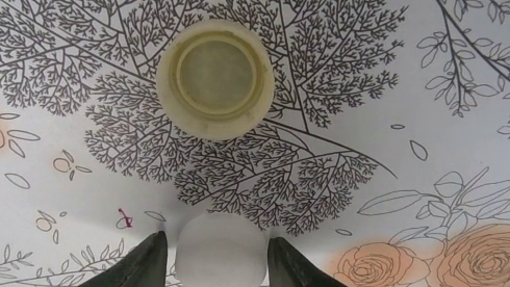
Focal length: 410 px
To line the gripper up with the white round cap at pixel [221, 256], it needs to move 0.2 cm right.
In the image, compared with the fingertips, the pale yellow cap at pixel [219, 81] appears higher.
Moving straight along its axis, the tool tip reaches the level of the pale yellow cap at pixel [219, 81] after 1.6 cm.
